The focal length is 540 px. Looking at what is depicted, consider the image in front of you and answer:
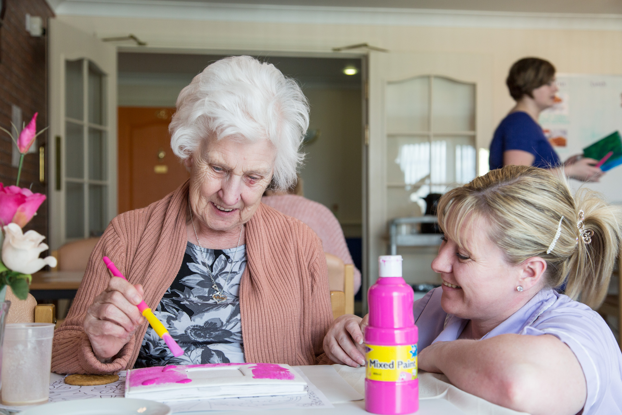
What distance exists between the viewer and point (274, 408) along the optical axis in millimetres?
745

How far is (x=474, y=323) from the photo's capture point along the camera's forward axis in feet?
3.59

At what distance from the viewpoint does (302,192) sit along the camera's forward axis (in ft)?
10.3

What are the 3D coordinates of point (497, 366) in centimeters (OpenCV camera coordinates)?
(27, 23, 77)

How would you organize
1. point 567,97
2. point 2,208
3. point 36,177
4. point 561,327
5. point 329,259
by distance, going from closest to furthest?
point 2,208
point 561,327
point 329,259
point 36,177
point 567,97

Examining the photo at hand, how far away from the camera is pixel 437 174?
181 inches

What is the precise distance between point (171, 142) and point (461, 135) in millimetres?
3677

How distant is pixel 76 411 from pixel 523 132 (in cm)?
231

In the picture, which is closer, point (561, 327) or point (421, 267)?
point (561, 327)

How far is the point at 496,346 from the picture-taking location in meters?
0.80

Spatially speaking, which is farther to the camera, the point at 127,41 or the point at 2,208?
the point at 127,41

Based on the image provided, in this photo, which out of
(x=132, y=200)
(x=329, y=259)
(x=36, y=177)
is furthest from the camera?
(x=132, y=200)

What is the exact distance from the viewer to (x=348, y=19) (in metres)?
4.50

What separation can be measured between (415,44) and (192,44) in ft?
6.11

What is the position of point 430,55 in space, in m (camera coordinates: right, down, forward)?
(0.99, -1.26, 4.45)

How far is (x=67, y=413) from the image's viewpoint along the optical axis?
68 centimetres

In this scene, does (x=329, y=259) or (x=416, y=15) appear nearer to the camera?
(x=329, y=259)

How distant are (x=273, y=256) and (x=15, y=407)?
0.72 m

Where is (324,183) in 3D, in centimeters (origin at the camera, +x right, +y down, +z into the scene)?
(17, -31, 690)

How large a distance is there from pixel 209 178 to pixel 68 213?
3.03 metres

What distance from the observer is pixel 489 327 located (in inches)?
41.2

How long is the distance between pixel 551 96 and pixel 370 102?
6.04ft

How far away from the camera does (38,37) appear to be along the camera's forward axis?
13.0 ft
